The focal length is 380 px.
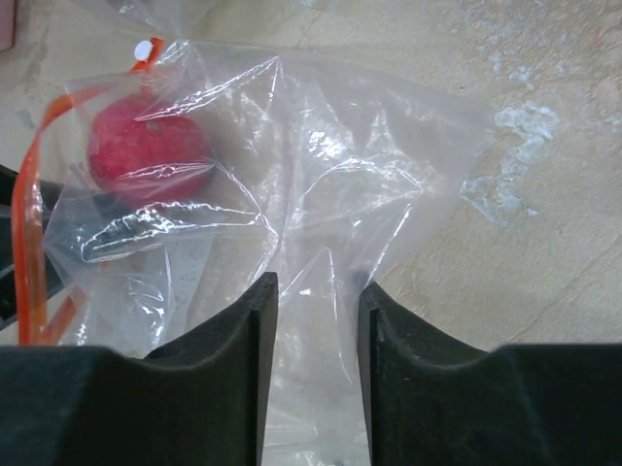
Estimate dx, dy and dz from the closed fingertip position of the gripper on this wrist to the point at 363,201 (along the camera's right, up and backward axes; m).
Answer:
(0.027, 0.036, -0.064)

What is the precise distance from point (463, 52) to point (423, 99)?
0.029 m

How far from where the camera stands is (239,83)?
253mm

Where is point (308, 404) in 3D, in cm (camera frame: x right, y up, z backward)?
(-0.5, -10.1, -23.1)

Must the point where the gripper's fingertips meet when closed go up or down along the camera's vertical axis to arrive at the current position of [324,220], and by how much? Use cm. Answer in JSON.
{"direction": "up", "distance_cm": 2.6}

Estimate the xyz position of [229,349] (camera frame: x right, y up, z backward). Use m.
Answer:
(-0.018, -0.022, -0.076)

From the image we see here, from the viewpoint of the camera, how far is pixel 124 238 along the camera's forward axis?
222 mm

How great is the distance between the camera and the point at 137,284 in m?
0.249

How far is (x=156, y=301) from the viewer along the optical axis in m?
0.256

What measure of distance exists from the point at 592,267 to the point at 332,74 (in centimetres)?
17.0

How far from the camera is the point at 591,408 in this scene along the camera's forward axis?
3.1 centimetres

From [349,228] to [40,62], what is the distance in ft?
1.292

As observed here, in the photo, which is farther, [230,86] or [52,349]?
[230,86]

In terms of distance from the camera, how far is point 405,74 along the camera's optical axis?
208mm

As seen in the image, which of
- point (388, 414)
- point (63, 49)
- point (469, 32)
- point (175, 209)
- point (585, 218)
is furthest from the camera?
point (63, 49)

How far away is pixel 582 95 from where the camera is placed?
6.67 inches

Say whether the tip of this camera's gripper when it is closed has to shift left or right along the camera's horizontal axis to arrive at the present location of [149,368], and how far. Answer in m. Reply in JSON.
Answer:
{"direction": "left", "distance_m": 0.018}

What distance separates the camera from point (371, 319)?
10.0 centimetres

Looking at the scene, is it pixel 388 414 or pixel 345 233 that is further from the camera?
pixel 345 233

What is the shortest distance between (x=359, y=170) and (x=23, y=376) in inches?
7.64

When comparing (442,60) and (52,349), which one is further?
(442,60)

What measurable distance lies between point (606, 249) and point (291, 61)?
201 mm

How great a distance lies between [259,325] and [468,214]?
13.2cm

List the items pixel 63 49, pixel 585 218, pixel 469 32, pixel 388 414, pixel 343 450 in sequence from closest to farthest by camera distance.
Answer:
pixel 388 414 → pixel 585 218 → pixel 469 32 → pixel 343 450 → pixel 63 49

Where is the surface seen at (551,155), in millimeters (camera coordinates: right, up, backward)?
(108, 38, -175)

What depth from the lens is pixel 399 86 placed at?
210 mm

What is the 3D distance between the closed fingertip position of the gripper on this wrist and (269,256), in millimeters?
93
